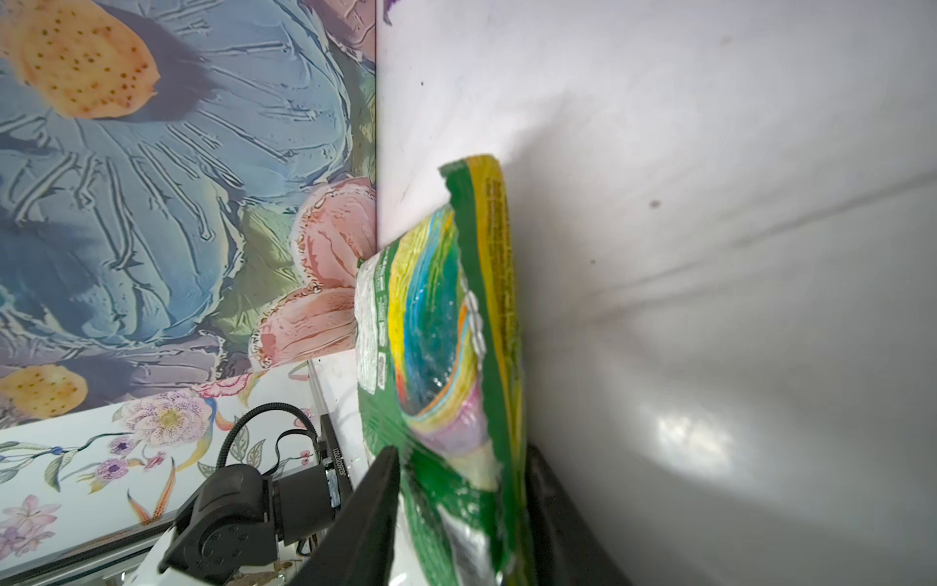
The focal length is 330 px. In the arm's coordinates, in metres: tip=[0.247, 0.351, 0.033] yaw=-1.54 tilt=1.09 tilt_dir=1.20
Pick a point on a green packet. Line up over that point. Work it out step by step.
Green packet: pixel (440, 397)
Spot straight below the gripper: (453, 464)
Offset right in the image ≈ 0.010 m (measured parallel to the ground, though from here the point appears left of the landing spot)
Offset up in the image ≈ 0.026 m
Image right, in the arm's axes = (cos(yaw), sin(yaw)) = (cos(-1.54), sin(-1.54)) = (0.031, -1.000)
Image up, in the arm's axes = (-sin(yaw), cos(yaw)) = (1.000, 0.031)
Move = offset right * image right + offset up * image up = 0.010 * (0.031, -1.000) + 0.026 * (1.000, 0.031) = (0.026, -0.009) m
Goal = tip + move = (0.247, 0.351) + (0.026, -0.009) = (0.273, 0.342) m
Distance to move = sqrt(0.026^2 + (-0.009)^2) = 0.028 m
Already lined up (within 0.02 m)? 0.028 >= 0.02, so no
